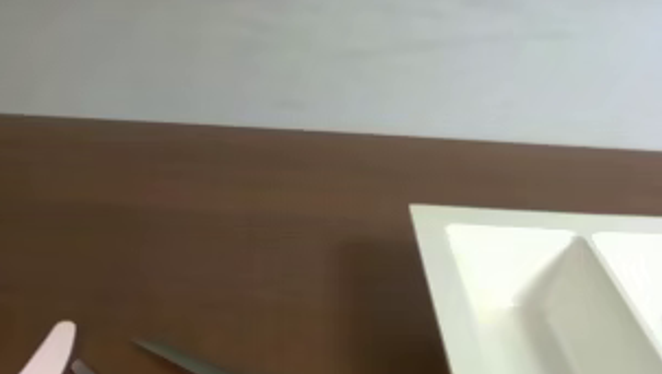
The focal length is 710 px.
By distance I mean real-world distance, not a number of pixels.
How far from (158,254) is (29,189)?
0.133 m

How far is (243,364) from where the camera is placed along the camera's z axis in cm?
35.5

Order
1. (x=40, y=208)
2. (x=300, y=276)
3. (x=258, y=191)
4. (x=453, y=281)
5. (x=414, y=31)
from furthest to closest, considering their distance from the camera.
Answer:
(x=414, y=31) → (x=258, y=191) → (x=40, y=208) → (x=300, y=276) → (x=453, y=281)

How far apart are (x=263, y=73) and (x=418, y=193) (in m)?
0.171

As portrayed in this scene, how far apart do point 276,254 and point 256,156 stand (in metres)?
0.145

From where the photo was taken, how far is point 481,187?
55.4 cm

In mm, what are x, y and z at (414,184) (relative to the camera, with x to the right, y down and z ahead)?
(61, -1, 550)

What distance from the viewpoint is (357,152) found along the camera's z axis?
1.953ft

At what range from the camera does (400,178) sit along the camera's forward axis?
1.836 feet

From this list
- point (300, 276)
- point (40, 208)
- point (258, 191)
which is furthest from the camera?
point (258, 191)

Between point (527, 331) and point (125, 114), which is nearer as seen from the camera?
point (527, 331)

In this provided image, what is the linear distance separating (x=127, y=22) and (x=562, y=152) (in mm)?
378

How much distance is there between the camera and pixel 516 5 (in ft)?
1.913

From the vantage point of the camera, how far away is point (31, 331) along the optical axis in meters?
0.360

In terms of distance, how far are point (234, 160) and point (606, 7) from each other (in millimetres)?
309

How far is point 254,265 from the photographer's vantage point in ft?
1.427

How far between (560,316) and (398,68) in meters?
0.270

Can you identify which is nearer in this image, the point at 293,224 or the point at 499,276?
the point at 499,276

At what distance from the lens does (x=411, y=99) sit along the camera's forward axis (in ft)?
2.024

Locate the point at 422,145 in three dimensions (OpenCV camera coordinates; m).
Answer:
(0.075, -0.034, 0.618)

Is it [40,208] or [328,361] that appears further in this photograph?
[40,208]

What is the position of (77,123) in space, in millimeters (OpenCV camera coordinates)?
(-223, -56, 604)

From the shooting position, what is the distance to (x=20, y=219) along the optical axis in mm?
457
